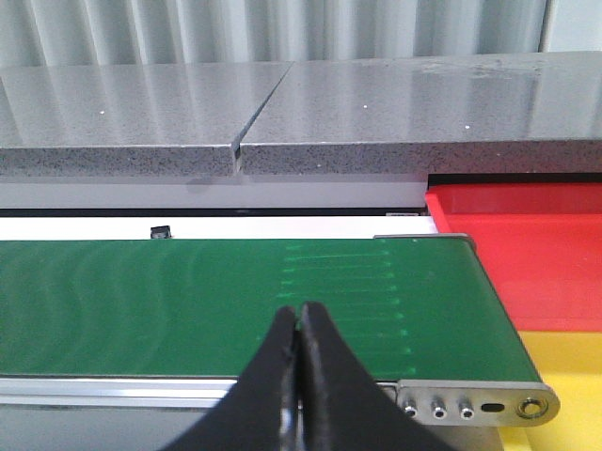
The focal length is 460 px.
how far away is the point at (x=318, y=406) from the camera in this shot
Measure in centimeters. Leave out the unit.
7.4
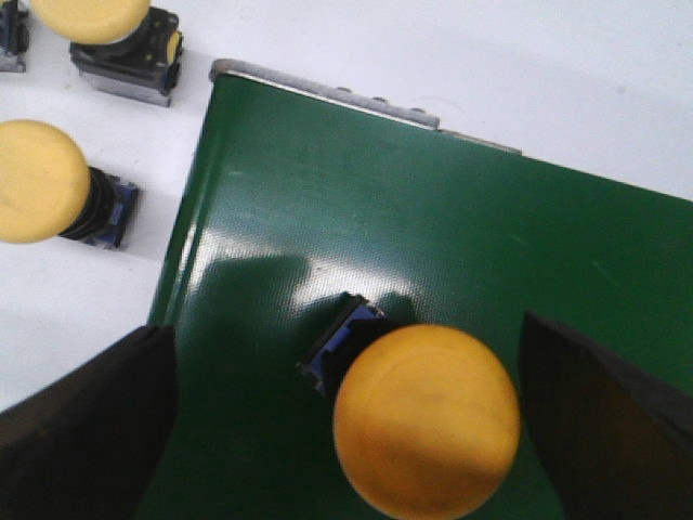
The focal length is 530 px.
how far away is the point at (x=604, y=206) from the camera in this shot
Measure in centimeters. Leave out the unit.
19.5
